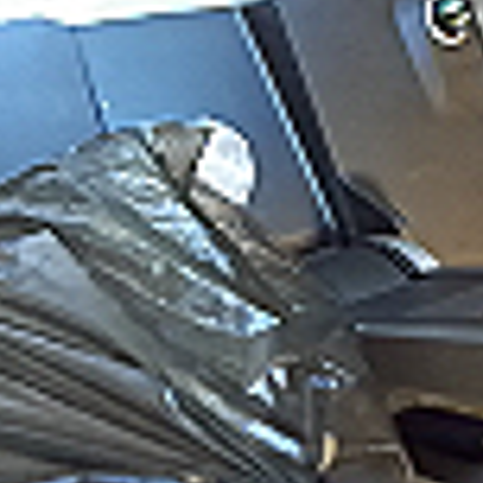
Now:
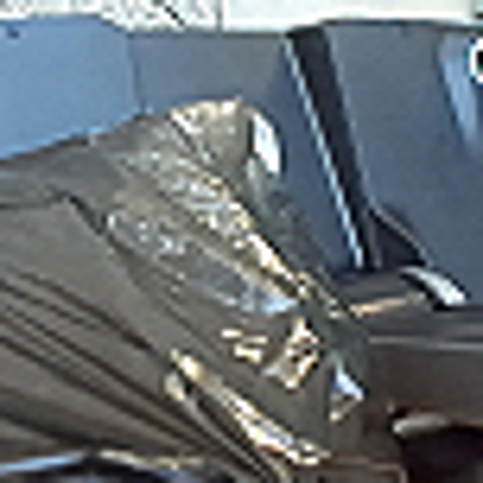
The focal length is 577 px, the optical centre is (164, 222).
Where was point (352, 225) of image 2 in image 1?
[321, 191]
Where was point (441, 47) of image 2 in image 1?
[396, 6]
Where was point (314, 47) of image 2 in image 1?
[269, 21]
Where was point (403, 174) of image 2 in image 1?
[369, 141]
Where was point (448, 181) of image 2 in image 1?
[414, 141]
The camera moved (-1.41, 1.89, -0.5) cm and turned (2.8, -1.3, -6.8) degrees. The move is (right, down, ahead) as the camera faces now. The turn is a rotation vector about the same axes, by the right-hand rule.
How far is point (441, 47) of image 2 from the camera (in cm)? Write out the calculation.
In image 1: (396, 6)
Lens distortion: small
With the camera's turn undone = (396, 6) rotated by (-2.8, 1.3, 6.8) degrees = (430, 65)
Disparity in y = 65 - 47 = 18 px
Pixels from centre = 65 - 222 = -157 px
Depth = (focal length · move down - pixels from centre · move ahead) / disparity = (577 · 1.89 - (-157) · (-0.5)) / 18 = (1090.53 - 78.5) / 18 = 1012.03 / 18 = 56.2 cm
